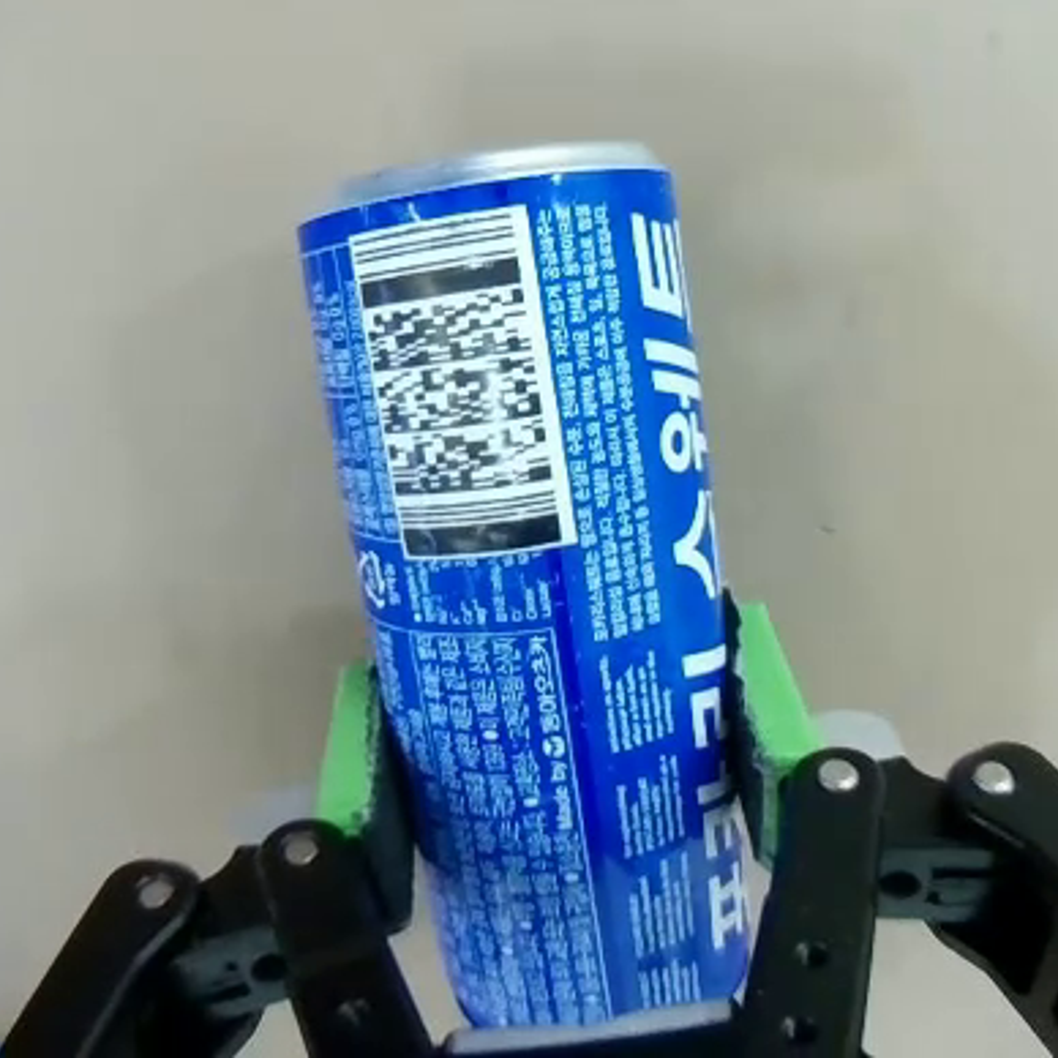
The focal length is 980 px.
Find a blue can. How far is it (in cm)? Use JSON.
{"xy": [497, 295], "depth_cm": 11.3}
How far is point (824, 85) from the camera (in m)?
0.164
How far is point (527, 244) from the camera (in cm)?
11.3
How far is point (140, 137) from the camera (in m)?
0.167
